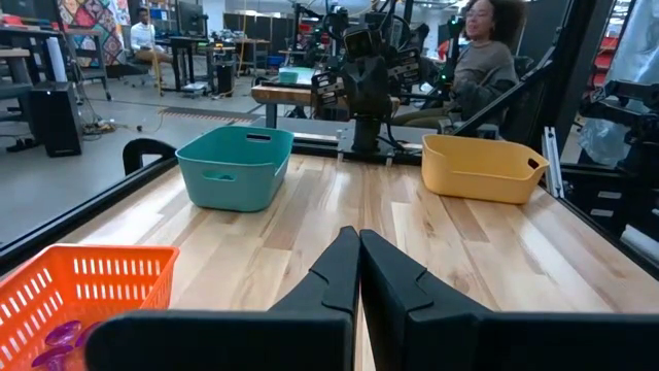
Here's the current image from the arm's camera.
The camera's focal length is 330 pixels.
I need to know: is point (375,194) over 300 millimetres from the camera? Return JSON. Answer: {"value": true}
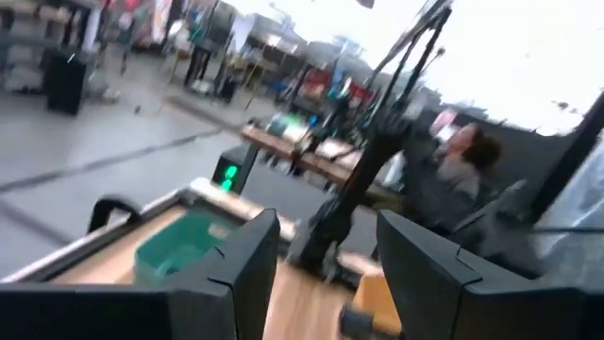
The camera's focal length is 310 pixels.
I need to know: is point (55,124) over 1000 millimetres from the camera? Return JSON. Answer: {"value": true}
